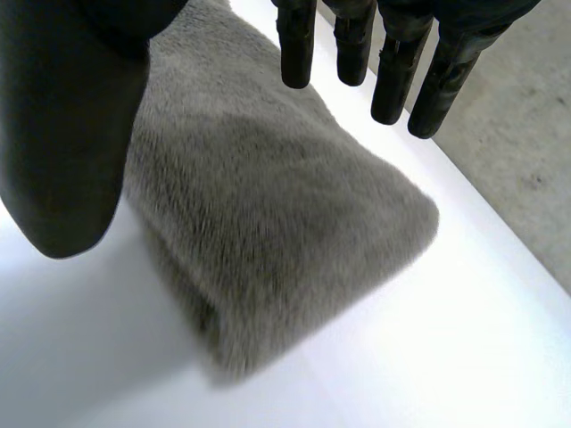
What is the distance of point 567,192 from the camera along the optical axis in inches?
20.49

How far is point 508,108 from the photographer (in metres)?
0.55

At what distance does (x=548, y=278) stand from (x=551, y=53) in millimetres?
333

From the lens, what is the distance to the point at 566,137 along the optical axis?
0.51m

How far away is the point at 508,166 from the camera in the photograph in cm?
56.4

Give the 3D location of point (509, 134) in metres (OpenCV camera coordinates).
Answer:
(0.363, -0.123, 0.556)

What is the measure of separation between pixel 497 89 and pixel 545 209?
0.666 ft

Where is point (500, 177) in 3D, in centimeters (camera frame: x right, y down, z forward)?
(35.8, -5.5, 57.3)

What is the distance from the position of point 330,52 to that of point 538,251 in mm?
465

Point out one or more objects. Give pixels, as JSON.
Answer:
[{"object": "towel", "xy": [268, 223]}]

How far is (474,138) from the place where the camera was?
1.933 ft

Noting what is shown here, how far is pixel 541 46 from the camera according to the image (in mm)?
515

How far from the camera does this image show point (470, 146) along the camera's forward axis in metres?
0.59

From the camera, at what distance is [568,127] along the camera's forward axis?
20.03 inches

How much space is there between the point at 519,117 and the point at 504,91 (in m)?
0.05
